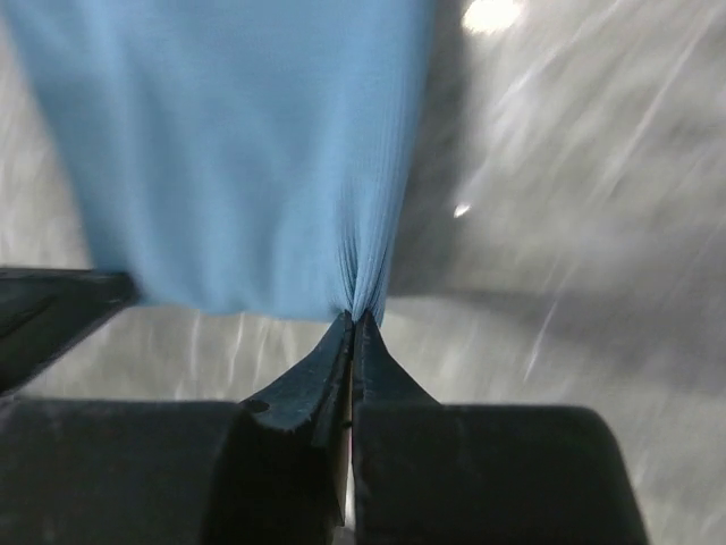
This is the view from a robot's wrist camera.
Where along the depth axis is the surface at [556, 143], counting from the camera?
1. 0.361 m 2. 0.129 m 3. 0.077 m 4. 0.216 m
2. 0.129 m
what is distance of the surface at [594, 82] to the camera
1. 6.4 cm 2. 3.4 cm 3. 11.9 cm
3. 11.9 cm
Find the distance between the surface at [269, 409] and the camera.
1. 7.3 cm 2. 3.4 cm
1. 7.3 cm
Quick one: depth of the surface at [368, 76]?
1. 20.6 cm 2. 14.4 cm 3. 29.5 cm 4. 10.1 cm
2. 14.4 cm
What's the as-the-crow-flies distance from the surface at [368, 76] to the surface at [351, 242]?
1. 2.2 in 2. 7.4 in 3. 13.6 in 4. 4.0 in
1. 2.2 in
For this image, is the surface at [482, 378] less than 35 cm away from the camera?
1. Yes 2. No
1. Yes
